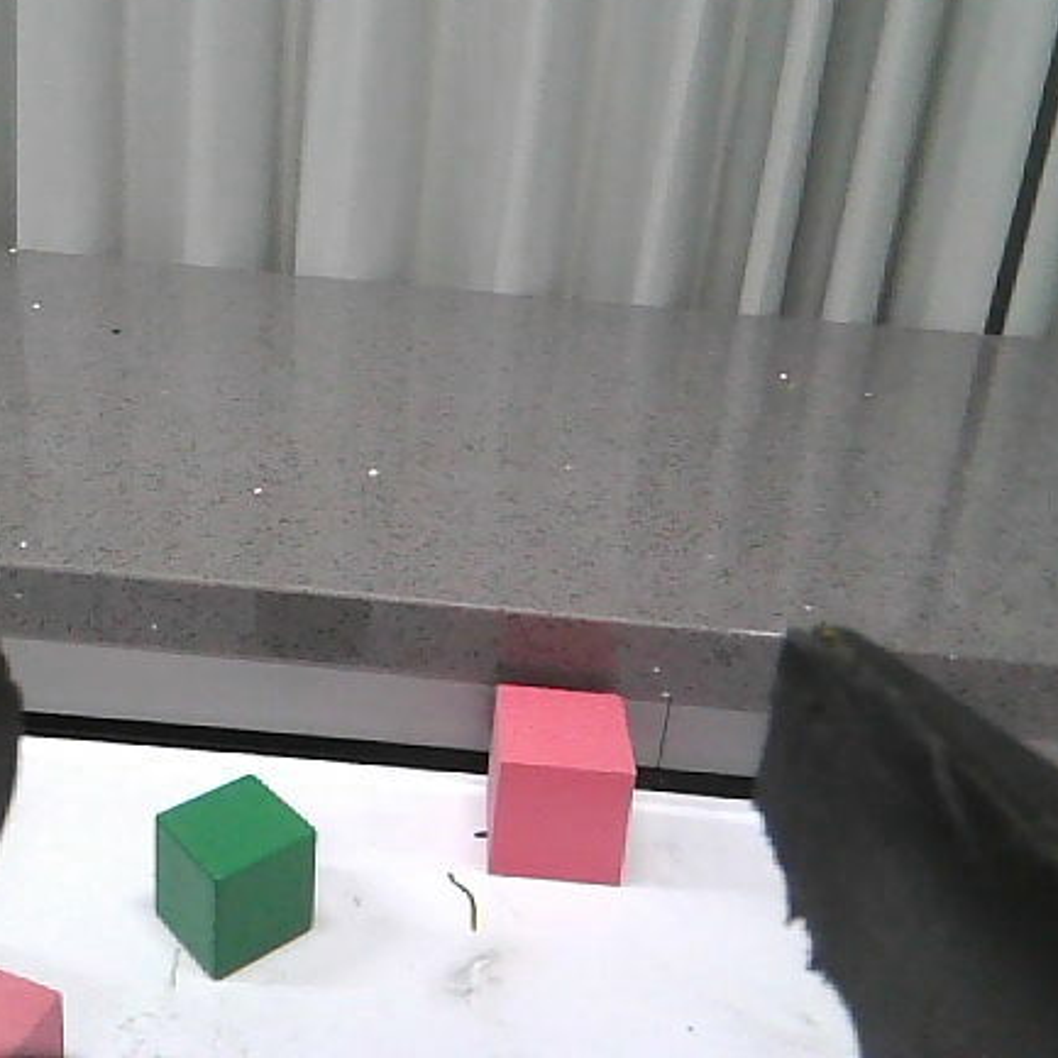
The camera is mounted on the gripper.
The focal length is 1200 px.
Q: What's the actual width across the green cube near (238, 871)?
A: 7.7 centimeters
Q: Estimate the distance between the camera and the green cube near (238, 871).
A: 46.3 centimeters
